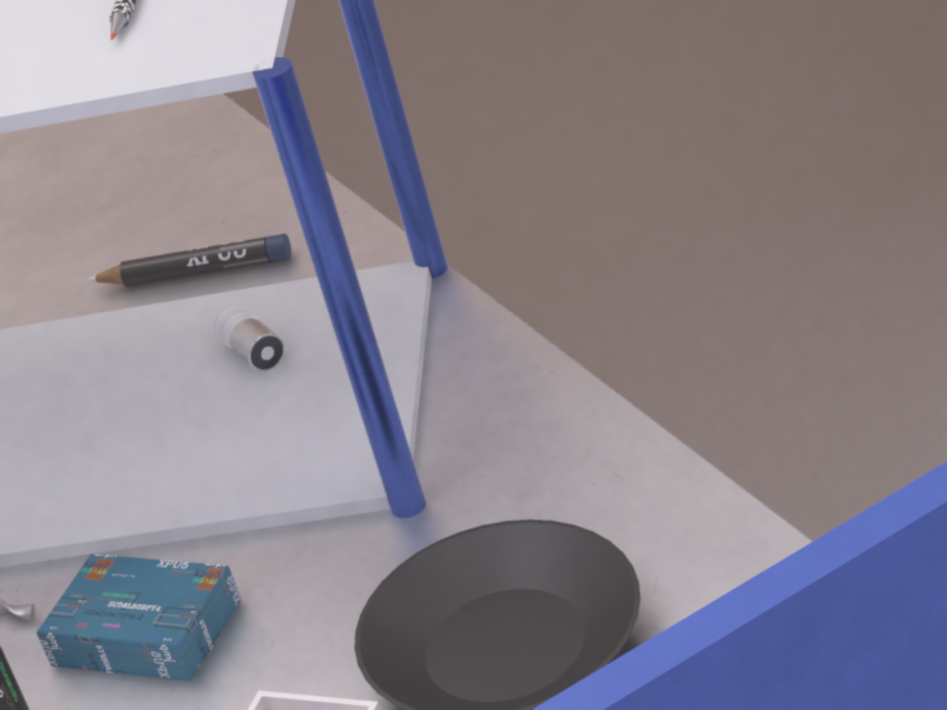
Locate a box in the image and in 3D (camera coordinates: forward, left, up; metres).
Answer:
[139,616], at (1.362, 0.186, -0.146)

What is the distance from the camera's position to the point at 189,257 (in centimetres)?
168.5

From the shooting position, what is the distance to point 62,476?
152.0 cm

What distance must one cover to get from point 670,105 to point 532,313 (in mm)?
451

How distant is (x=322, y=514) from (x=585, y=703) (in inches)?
19.94

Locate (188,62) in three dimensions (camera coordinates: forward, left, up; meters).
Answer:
(1.291, 0.150, 0.154)

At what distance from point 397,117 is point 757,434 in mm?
1075

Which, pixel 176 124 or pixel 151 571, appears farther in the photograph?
pixel 176 124

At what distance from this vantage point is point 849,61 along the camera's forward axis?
311.9cm

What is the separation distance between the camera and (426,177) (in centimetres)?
312.4

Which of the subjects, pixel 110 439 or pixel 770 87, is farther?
pixel 770 87

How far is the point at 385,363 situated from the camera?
60.66 inches

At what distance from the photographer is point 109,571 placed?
4.599 feet

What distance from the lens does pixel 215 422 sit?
153.0 centimetres

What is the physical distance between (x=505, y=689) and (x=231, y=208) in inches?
23.05

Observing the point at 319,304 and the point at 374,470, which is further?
the point at 319,304

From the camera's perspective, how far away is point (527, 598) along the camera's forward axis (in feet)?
4.39

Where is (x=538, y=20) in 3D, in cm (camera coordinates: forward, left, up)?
(340.0, -9.0, 46.5)
